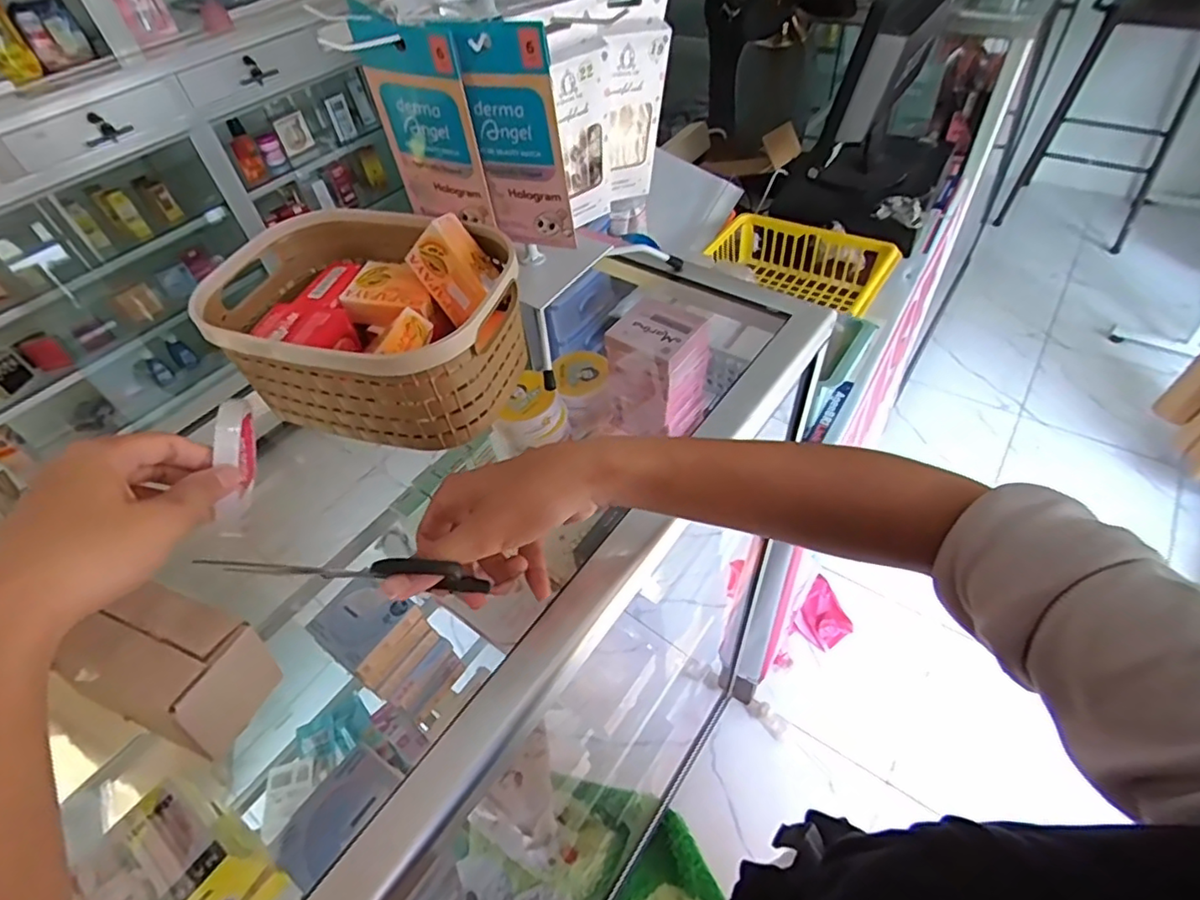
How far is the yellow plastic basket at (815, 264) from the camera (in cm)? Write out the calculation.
Edges: (722, 229), (884, 284)
Physical size ~ 26.8 cm
Apparent size = sqrt((884 - 722)**2 + (284 - 229)**2) = 171 px
Focal length ~ 600 px
Depth = focal length * physical size / apparent size = 600 * 26.8 / 171 = 94.0 cm
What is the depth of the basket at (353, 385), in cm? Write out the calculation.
Edges: (189, 316), (522, 316)
Physical size ~ 25.3 cm
Apparent size = 522 - 189 = 333 px
Depth = focal length * physical size / apparent size = 600 * 25.3 / 333 = 45.6 cm
